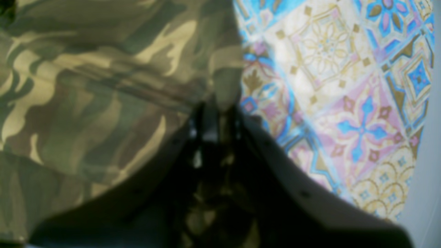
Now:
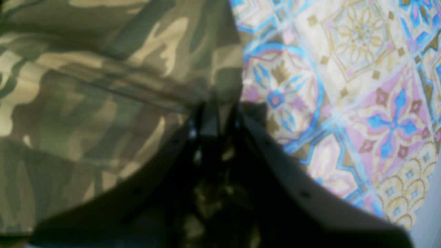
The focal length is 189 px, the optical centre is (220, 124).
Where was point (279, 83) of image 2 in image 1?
[251, 91]
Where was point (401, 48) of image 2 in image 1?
[367, 58]
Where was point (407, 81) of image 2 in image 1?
[373, 89]
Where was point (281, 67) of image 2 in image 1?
[253, 76]
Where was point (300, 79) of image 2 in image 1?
[272, 87]
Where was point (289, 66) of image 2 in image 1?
[260, 75]
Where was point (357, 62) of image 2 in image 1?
[324, 72]
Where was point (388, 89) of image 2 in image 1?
[354, 96]
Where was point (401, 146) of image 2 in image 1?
[371, 151]
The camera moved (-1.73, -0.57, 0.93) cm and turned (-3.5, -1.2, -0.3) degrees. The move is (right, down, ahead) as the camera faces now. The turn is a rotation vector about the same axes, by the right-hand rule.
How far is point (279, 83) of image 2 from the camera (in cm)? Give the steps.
Match in image 1: (251, 91)
Lens distortion: small
Without the rotation = (251, 91) rotated by (3.5, 1.2, 0.3) degrees = (256, 79)
Shift in x = 256 - 279 = -23 px
Pixels from centre = 256 - 220 = 36 px
Depth = (focal length × move right - pixels from centre × move ahead) / shift = (189 × (-1.73) - 36 × 0.93) / (-23) = (-326.97 - 33.48) / (-23) = -360.45 / (-23) = 15.7 cm
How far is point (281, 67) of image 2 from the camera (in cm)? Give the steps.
Match in image 1: (253, 76)
Lens distortion: small
Without the rotation = (253, 76) rotated by (3.5, 1.2, 0.3) degrees = (258, 63)
Shift in x = 258 - 281 = -23 px
Pixels from centre = 258 - 220 = 38 px
Depth = (focal length × move right - pixels from centre × move ahead) / shift = (189 × (-1.73) - 38 × 0.93) / (-23) = (-326.97 - 35.34) / (-23) = -362.31 / (-23) = 15.8 cm
